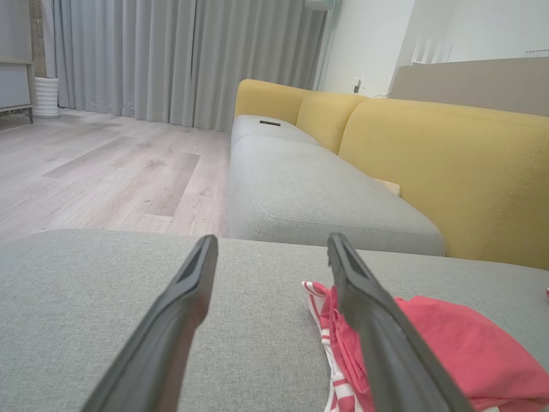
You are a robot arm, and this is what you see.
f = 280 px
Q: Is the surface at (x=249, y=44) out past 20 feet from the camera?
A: no
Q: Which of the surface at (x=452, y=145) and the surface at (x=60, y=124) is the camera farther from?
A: surface at (x=60, y=124)
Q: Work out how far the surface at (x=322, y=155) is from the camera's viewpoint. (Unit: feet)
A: 4.3
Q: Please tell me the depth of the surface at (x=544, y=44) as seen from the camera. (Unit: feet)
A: 3.8
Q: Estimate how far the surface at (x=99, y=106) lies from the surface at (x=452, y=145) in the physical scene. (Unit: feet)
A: 12.6
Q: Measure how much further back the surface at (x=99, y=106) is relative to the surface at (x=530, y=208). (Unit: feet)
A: 8.9
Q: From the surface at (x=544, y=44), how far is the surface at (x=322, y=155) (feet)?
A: 3.4
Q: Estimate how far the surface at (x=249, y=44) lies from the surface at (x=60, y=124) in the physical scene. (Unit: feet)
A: 7.2
